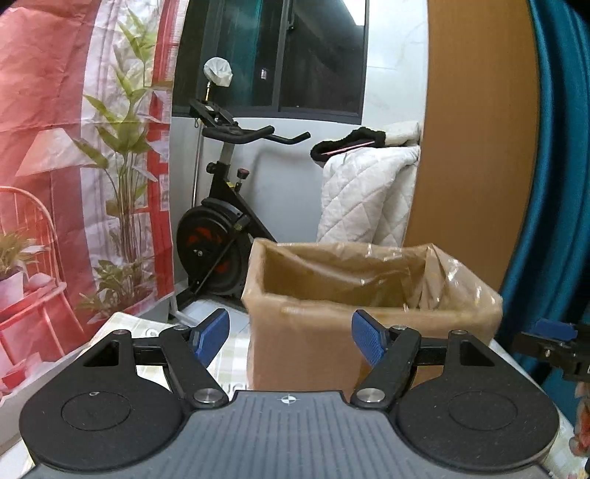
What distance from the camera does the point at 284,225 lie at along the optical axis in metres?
1.441

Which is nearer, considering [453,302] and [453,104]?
[453,302]

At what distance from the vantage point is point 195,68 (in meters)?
1.386

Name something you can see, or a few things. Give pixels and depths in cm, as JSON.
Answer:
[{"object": "plastic-lined cardboard box", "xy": [306, 343], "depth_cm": 23.9}]

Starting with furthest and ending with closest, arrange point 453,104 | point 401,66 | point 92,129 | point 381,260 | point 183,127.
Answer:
point 183,127, point 401,66, point 92,129, point 453,104, point 381,260

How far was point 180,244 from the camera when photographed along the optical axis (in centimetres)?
138.5

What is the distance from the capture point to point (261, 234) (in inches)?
46.91

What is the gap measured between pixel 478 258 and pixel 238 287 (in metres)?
1.067

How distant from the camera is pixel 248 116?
56.13 inches

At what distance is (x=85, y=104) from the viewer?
561 millimetres

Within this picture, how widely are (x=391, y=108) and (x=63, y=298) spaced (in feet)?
4.772

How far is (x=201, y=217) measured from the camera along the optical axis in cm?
126.3

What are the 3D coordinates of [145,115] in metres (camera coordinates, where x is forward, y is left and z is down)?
(0.783, 0.498, -0.461)

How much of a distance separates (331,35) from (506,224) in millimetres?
1287

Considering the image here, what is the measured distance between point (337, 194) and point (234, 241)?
0.564m

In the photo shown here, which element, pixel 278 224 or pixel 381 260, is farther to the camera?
pixel 278 224

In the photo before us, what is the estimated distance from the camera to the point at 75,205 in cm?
64.1

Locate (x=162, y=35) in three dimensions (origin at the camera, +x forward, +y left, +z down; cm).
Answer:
(69.5, 45.6, -76.8)
